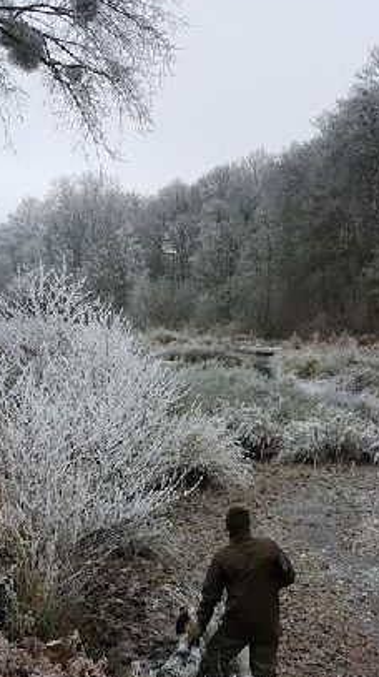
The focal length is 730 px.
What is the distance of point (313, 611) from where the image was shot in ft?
19.3

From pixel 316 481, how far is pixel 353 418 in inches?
102

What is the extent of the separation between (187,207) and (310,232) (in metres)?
21.0

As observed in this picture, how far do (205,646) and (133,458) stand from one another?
2.28 metres

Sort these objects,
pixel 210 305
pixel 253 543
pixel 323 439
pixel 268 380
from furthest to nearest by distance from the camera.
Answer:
1. pixel 210 305
2. pixel 268 380
3. pixel 323 439
4. pixel 253 543

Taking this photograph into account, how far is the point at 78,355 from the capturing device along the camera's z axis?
7750mm

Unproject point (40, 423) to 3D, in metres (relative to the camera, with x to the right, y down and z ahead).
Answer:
(-1.02, 0.59, 4.98)

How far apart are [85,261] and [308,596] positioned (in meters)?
35.9

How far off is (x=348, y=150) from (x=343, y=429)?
25.3 meters

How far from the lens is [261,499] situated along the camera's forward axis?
9.39 meters

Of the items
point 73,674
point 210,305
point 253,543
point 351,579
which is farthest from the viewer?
point 210,305

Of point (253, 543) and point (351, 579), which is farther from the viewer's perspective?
point (351, 579)

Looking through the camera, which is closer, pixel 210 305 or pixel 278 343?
pixel 278 343

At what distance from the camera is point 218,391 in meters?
13.4

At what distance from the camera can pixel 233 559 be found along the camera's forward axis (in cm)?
408

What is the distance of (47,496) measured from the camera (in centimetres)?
432

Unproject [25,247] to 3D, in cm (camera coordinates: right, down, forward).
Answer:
(-1115, -616, 5031)

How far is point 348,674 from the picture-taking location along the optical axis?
4912 millimetres

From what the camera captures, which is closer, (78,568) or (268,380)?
(78,568)

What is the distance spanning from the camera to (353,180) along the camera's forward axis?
34.3 meters

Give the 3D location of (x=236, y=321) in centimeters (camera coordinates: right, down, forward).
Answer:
(216, -72, 3370)

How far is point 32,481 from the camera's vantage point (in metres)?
4.80

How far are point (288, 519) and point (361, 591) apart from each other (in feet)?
7.10
